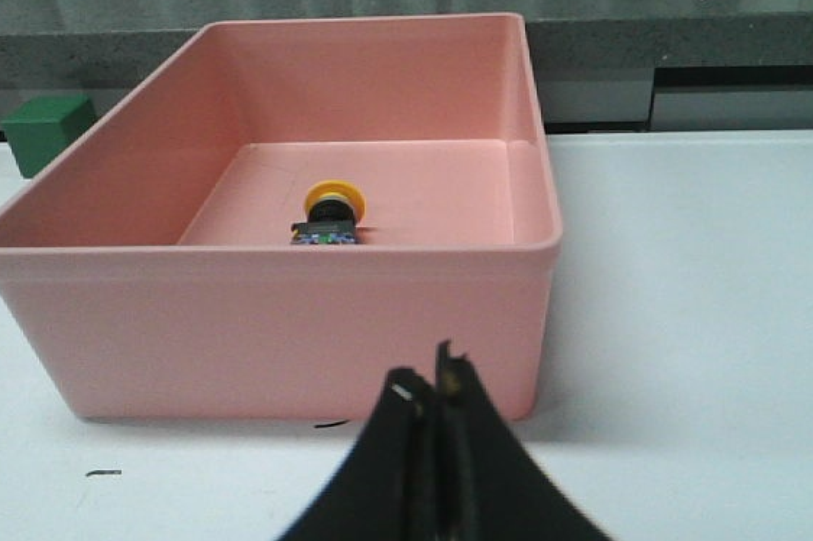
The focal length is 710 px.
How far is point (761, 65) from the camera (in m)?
0.569
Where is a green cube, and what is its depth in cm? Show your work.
Location: (45, 125)
Edges: (13, 150), (85, 97)
Size in pixels = sqrt((85 - 13)^2 + (150 - 97)^2) = 89 px
Actual size ≈ 6.7 cm
Distance from the camera = focal length * actual size / size in pixels = 710 * 6.7 / 89 = 53.4 cm
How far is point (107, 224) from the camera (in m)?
0.384
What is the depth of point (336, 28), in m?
0.538
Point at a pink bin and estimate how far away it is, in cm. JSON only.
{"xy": [145, 266], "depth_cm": 28.2}
